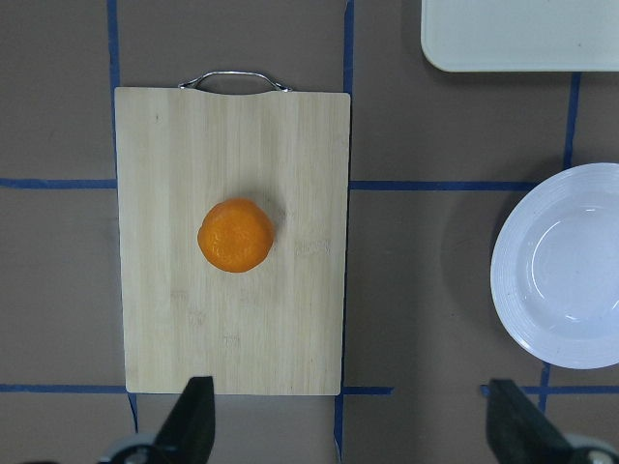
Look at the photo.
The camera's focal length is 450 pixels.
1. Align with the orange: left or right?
left
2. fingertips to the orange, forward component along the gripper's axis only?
~0.264 m
